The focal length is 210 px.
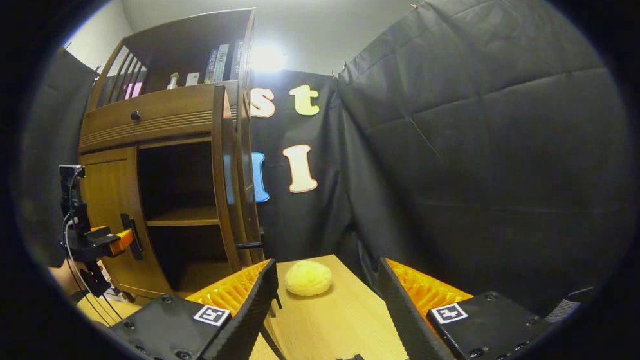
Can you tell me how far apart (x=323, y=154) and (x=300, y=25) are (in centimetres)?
121.6

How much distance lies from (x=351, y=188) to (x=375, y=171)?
8.52 inches

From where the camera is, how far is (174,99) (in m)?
0.399

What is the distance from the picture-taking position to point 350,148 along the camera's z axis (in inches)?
50.08

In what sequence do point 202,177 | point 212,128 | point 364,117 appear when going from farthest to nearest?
point 364,117
point 202,177
point 212,128

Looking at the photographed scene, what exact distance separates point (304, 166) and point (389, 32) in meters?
1.066

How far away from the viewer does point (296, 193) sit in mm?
1313

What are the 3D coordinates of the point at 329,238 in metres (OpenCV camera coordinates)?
(0.061, 0.465, 1.383)

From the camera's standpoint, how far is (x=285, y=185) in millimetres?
1288

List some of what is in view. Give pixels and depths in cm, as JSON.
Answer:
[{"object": "pale wooden bench", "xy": [326, 324], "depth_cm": 47.0}]

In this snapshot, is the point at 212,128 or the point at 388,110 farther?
the point at 388,110

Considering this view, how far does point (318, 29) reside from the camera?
1.234 m

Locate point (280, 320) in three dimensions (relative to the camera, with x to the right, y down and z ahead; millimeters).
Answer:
(-127, 501, 500)

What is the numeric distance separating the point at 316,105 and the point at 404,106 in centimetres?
82.8

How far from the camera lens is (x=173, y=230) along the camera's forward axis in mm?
722

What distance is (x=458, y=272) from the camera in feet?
1.775

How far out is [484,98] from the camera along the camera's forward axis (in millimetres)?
411

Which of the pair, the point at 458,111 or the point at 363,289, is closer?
the point at 458,111
